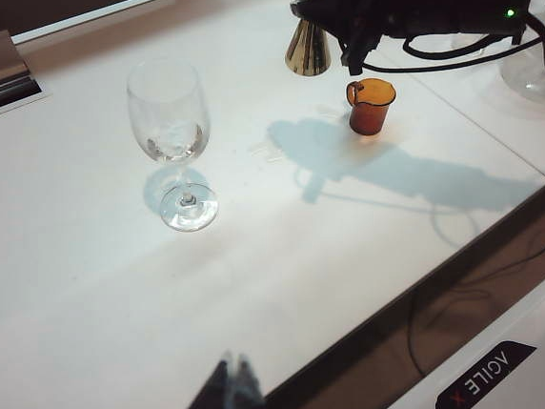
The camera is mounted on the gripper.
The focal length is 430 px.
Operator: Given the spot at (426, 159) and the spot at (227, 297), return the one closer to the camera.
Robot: the spot at (227, 297)
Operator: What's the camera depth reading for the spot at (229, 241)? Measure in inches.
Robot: 21.1 inches
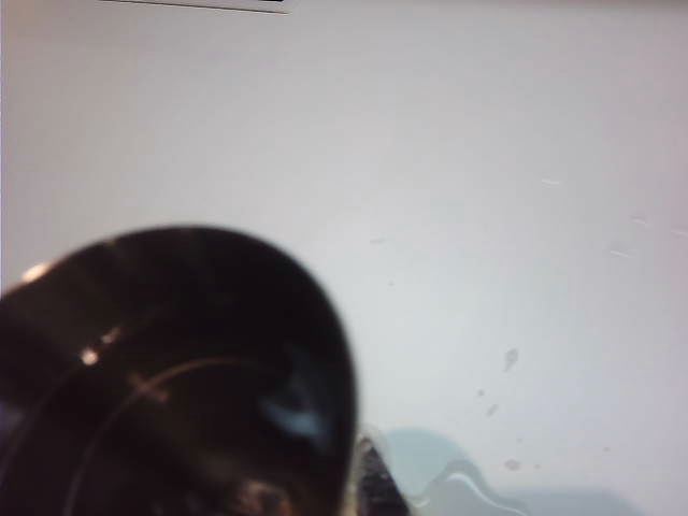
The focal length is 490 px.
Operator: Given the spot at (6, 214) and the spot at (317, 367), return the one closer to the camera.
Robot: the spot at (317, 367)
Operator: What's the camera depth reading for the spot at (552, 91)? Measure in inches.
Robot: 10.0 inches
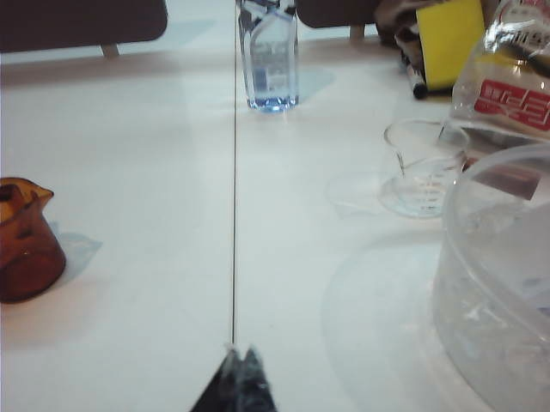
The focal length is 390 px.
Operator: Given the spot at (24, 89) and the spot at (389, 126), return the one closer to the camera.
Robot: the spot at (389, 126)
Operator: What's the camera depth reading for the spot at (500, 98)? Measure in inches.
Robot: 13.2 inches
